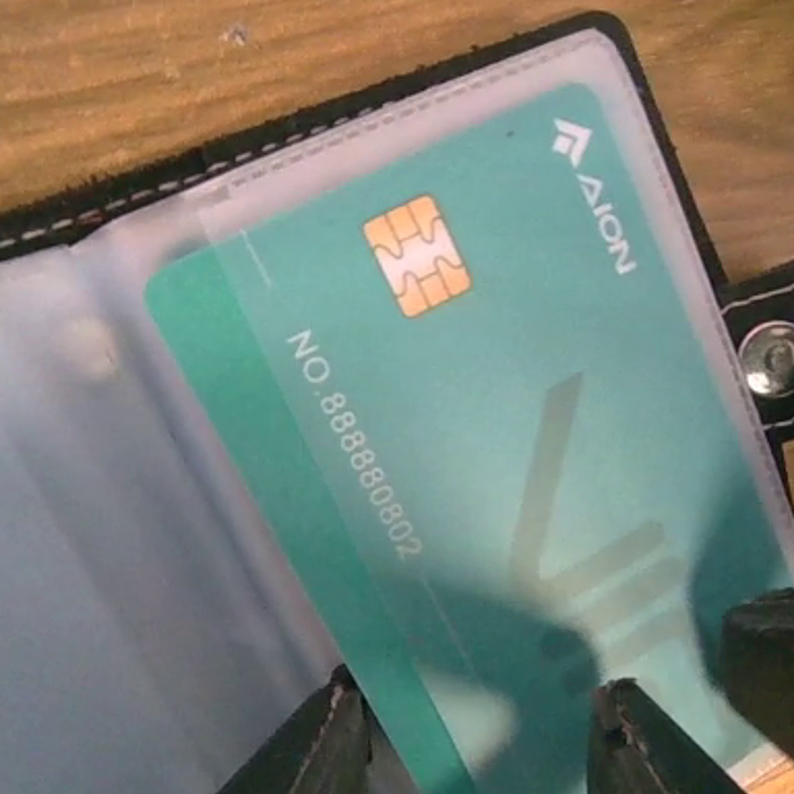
If this image were split down the middle into two tiles, which tile would hold the part of the card holder located at (98, 553), left or right? Left
If the image centre were the origin and the x-axis pointed right, would the metal snap stud's x value be positive or negative? Positive
Should a rope on the card holder located at (98, 553) be pulled leftwards to centre it in the frame? No
If a visual-servo error is the metal snap stud's pixel position minus the teal card located at (443, 360)'s, does the x part of that error point right or left? Right
